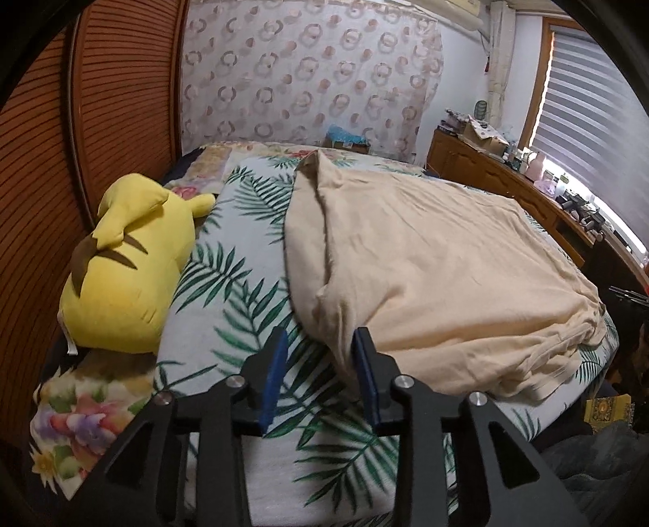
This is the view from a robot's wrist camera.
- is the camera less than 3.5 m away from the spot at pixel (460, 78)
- yep
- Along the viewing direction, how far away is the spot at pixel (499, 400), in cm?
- 12.6 cm
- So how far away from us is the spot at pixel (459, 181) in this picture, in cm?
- 175.8 cm
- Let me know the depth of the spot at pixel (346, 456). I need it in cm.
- 10.2 cm
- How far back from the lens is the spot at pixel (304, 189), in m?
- 0.282 m
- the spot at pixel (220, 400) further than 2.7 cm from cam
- yep
